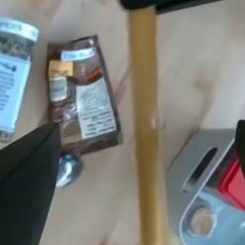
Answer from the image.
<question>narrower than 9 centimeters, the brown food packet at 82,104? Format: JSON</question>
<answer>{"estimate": true}</answer>
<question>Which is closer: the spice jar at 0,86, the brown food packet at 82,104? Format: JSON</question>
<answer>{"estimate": "spice jar"}</answer>
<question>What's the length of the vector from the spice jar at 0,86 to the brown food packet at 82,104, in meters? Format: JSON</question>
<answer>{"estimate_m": 0.089}</answer>
